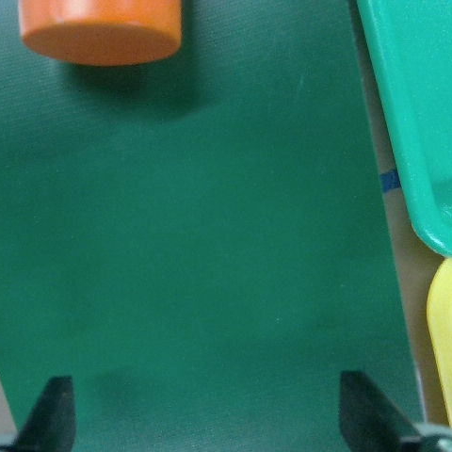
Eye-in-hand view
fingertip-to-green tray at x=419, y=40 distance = 0.186 m
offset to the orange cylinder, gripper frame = left: 0.035 m, up: 0.113 m and back: 0.031 m
